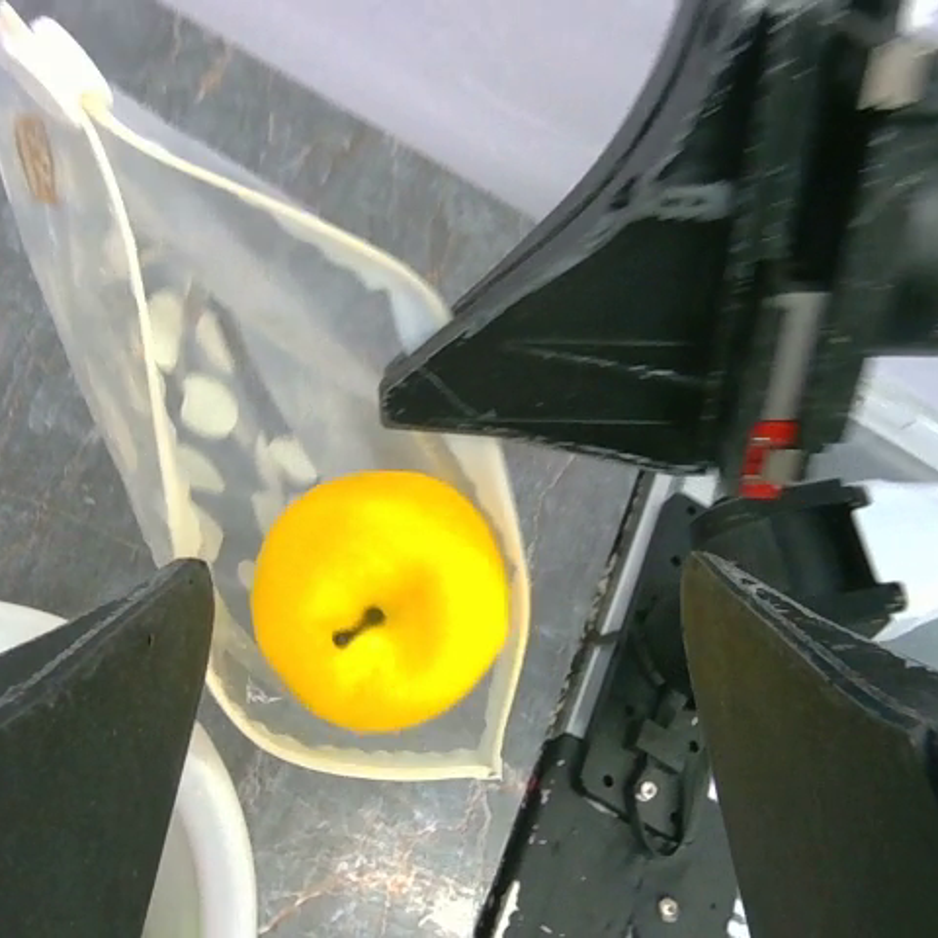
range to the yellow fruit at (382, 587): 19.9 cm.
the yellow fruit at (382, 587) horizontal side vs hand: Left.
